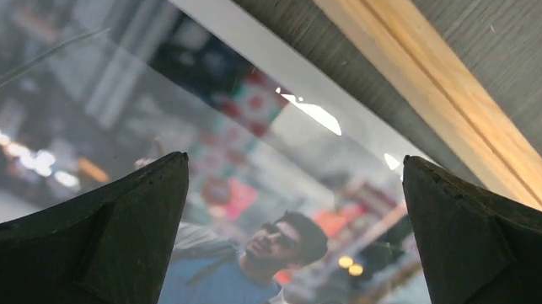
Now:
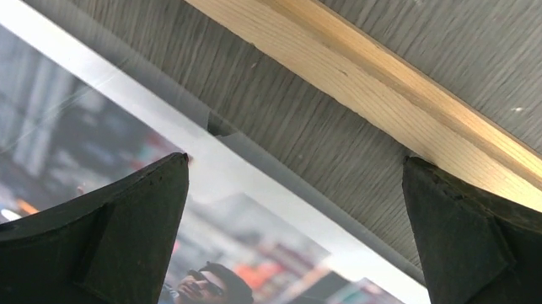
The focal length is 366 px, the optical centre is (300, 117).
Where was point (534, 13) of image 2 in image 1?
out of view
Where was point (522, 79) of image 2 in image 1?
out of view
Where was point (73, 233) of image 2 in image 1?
on the gripper
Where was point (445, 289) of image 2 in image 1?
on the gripper
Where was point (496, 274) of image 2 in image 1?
on the gripper
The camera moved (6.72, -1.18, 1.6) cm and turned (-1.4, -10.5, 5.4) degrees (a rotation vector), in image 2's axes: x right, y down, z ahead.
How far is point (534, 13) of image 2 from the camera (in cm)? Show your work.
Match in image 1: out of view, so can't triangulate
Depth ≈ 11.8 cm
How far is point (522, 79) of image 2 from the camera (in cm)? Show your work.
Match in image 1: out of view, so can't triangulate
Depth ≈ 12.8 cm
